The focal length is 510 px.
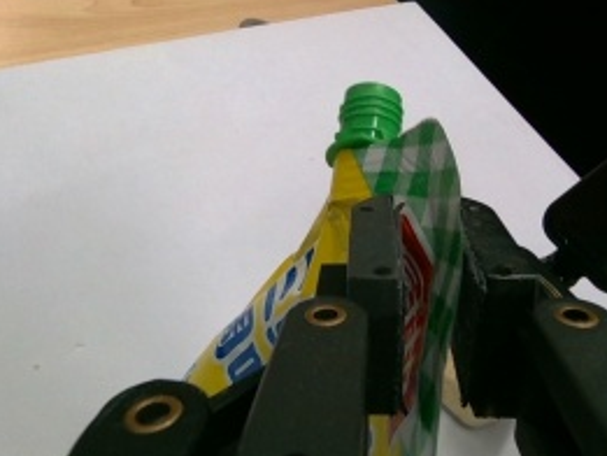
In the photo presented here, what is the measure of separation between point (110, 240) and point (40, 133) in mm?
74

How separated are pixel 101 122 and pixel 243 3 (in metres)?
0.226

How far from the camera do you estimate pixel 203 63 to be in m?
0.380

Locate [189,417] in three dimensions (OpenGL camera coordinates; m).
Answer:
(-0.013, -0.021, -0.059)

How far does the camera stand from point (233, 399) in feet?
0.227

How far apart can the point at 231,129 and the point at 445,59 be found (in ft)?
0.998

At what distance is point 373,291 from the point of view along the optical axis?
77 millimetres

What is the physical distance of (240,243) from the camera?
312 mm

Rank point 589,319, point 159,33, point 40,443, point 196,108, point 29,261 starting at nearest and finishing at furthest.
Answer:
point 589,319
point 40,443
point 29,261
point 196,108
point 159,33

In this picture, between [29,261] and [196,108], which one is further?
[196,108]

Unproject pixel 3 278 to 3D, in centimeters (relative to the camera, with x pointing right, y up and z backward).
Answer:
(-13.5, -2.3, -24.8)

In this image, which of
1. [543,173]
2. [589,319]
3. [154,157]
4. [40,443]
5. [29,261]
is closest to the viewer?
[589,319]

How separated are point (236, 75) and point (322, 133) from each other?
7.7 cm

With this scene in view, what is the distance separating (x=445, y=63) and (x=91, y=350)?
0.456 m

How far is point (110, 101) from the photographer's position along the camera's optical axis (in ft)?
1.072

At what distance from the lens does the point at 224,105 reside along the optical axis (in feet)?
1.202

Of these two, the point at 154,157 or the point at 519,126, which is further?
the point at 519,126

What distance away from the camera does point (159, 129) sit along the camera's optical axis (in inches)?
13.04

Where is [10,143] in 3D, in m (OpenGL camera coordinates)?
(-0.152, 0.044, -0.285)

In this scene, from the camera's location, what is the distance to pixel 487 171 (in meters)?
0.468

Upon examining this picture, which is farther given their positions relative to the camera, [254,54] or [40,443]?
[254,54]

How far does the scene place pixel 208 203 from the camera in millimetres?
317
